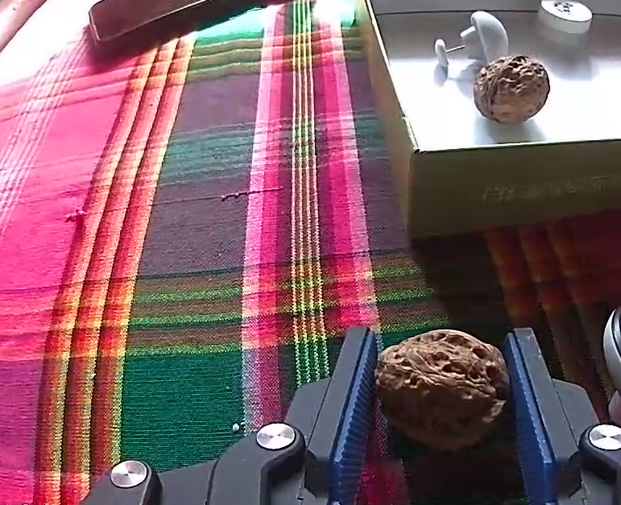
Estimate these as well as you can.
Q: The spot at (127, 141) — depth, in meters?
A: 0.197 meters
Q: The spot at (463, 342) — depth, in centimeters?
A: 10.4 centimeters
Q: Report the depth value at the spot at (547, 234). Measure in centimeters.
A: 14.4 centimeters
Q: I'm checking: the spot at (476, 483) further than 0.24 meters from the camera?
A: nope
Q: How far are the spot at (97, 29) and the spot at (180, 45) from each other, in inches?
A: 2.3 inches
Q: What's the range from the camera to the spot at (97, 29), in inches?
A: 9.6 inches
